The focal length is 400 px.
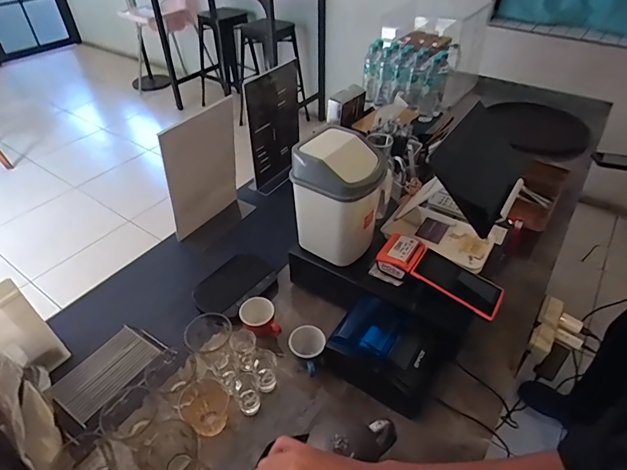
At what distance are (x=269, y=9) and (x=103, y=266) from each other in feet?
5.686

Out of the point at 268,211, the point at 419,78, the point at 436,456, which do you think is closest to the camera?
the point at 436,456

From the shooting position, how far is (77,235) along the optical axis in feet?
7.940

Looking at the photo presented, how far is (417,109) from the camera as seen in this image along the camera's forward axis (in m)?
1.389

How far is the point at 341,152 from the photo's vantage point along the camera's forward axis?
2.403 ft

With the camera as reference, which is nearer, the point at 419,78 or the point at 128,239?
the point at 419,78

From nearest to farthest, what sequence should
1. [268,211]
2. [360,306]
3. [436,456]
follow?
[436,456] → [360,306] → [268,211]

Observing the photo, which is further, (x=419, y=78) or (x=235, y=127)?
(x=419, y=78)

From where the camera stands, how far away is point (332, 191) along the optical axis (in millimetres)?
632

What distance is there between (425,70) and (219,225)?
2.657 ft

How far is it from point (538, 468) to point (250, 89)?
4.144 ft

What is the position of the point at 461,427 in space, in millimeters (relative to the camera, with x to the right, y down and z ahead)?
(233, 303, 632)

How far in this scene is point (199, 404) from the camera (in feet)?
2.146

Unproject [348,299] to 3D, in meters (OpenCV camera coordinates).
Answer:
(0.067, 0.125, 0.775)

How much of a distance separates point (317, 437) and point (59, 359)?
52.7 cm

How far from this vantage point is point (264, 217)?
3.390 feet

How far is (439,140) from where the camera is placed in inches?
46.37

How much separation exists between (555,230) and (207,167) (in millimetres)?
814

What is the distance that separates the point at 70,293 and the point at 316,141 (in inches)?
77.37

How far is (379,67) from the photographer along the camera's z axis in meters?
1.372

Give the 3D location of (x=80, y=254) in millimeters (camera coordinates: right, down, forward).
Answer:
(-1312, 109, 2258)

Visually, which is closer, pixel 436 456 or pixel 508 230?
pixel 436 456

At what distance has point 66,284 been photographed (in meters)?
2.149
